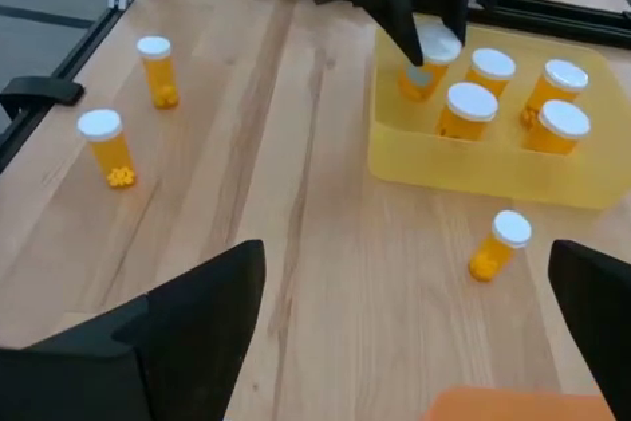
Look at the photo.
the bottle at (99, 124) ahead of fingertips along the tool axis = 195 mm.
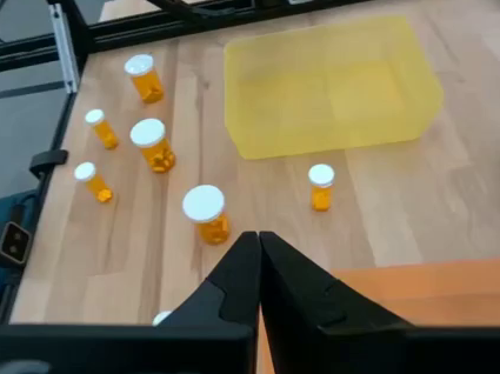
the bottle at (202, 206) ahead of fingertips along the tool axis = 275 mm.
